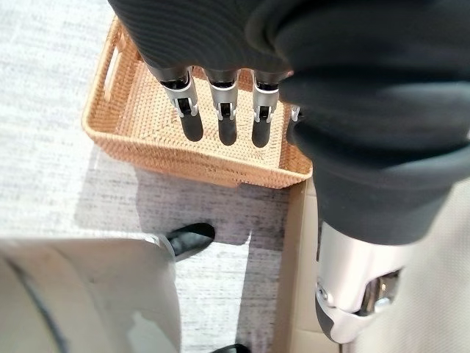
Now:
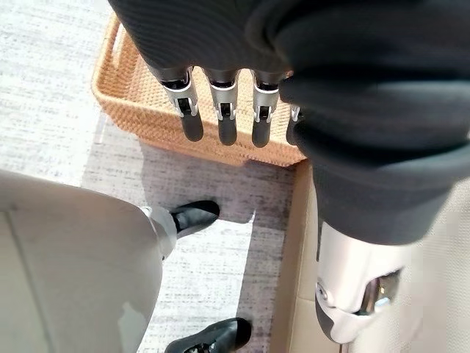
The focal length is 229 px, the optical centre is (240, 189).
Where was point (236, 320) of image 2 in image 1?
[234, 347]
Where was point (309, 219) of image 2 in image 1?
[303, 245]
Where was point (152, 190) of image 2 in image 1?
[146, 215]
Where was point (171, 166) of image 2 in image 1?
[166, 190]
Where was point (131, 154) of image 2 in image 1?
[125, 180]
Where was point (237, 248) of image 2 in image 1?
[234, 272]
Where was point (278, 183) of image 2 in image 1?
[274, 202]
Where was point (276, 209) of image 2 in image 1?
[272, 229]
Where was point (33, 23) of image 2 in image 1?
[29, 53]
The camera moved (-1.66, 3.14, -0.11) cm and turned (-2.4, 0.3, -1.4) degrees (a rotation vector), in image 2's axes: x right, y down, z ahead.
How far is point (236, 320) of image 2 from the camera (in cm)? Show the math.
In image 1: (234, 347)
Lens distortion: small
Without the rotation = (234, 347) rotated by (2.4, -0.3, 1.4) degrees = (229, 333)
Parallax in y = 333 - 320 = 13 px
Pixels from centre = 333 - 189 = 144 px
Depth = (focal length * move down - pixels from centre * move ahead) / parallax = (229 * 3.14 - 144 * (-0.11)) / 13 = (719.06 - (-15.84)) / 13 = 734.9 / 13 = 56.5 cm
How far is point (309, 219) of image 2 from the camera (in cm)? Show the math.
In image 1: (303, 245)
Lens distortion: small
Without the rotation = (303, 245) rotated by (2.4, -0.3, 1.4) degrees = (300, 236)
Parallax in y = 236 - 219 = 17 px
Pixels from centre = 236 - 189 = 47 px
Depth = (focal length * move down - pixels from centre * move ahead) / parallax = (229 * 3.14 - 47 * (-0.11)) / 17 = (719.06 - (-5.17)) / 17 = 724.23 / 17 = 42.6 cm
